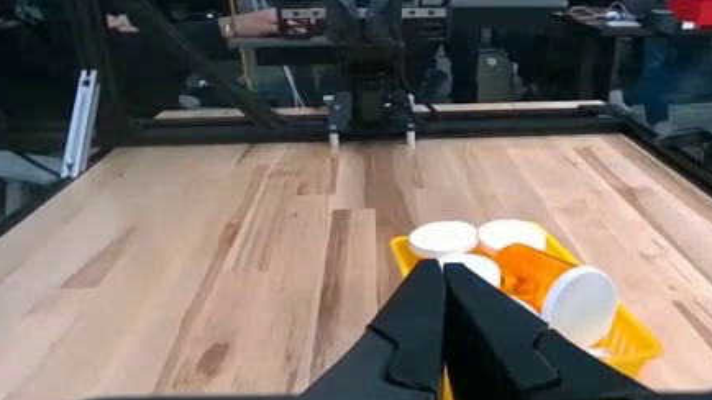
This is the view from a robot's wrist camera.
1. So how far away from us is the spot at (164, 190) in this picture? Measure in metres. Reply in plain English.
The range from the camera to the spot at (164, 190) is 0.621 metres.
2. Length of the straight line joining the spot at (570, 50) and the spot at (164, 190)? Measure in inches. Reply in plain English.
Taking depth into account, the spot at (570, 50) and the spot at (164, 190) are 98.7 inches apart.
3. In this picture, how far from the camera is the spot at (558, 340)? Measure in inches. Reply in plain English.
From where the picture was taken, the spot at (558, 340) is about 2.8 inches away.
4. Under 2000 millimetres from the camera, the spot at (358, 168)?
Yep.
